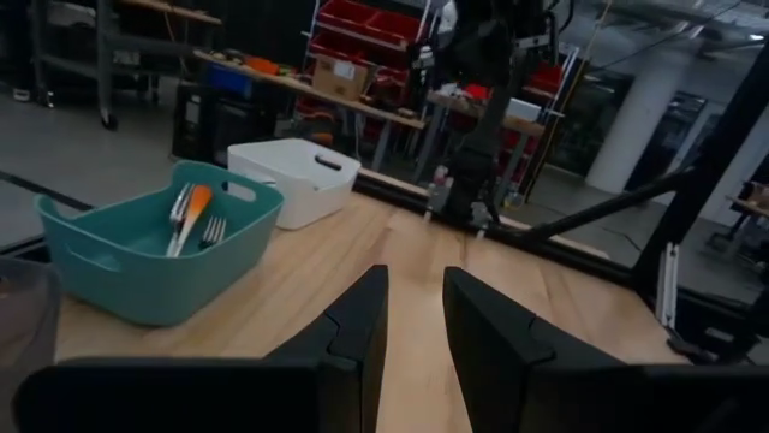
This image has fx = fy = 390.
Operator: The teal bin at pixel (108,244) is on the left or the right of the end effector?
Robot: I'm going with left.
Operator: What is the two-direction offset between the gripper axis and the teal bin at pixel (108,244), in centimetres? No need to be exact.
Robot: The alignment correction needed for the teal bin at pixel (108,244) in the gripper's own frame is 21 centimetres to the left and 6 centimetres down.
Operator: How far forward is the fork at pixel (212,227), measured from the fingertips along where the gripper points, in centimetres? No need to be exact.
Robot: Roughly 34 centimetres ahead of the tips.
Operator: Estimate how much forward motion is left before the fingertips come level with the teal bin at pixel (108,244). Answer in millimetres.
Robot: The teal bin at pixel (108,244) is 160 millimetres ahead.
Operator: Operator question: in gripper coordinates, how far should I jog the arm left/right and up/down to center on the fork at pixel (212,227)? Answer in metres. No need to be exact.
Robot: The sideways and vertical offset from the gripper's axis to the fork at pixel (212,227) is 0.22 metres to the left and 0.11 metres down.
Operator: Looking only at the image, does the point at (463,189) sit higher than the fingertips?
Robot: Yes.
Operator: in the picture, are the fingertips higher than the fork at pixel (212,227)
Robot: No.
